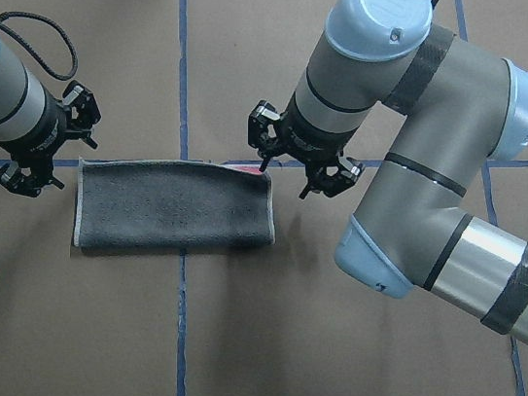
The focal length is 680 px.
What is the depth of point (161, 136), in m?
0.909
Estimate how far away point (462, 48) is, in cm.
55.9
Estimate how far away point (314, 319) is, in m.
0.824
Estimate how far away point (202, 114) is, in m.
0.924
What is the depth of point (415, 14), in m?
0.536
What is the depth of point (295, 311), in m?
0.827
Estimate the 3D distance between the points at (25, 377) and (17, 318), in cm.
7.3
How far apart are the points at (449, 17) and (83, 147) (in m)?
0.559
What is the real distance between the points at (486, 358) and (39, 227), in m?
0.571
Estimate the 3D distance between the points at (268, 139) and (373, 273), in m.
0.279
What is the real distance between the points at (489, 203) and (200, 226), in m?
0.378
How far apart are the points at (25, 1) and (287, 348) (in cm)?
61.9
